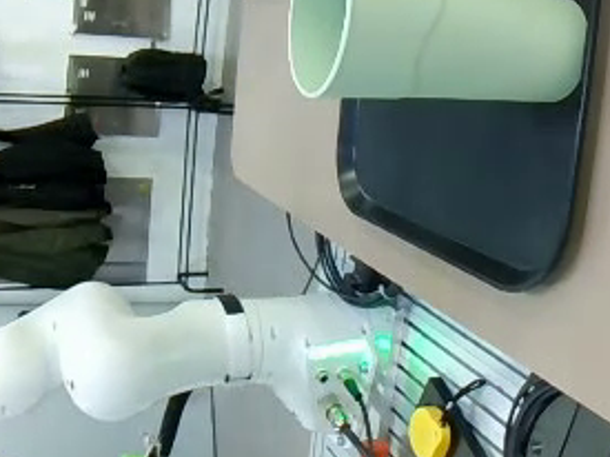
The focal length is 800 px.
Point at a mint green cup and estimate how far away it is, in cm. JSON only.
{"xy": [389, 21], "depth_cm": 38.1}
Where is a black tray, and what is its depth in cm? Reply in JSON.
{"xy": [473, 180], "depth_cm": 56.5}
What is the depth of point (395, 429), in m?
0.97
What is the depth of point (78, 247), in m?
3.99
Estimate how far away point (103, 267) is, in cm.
432.2
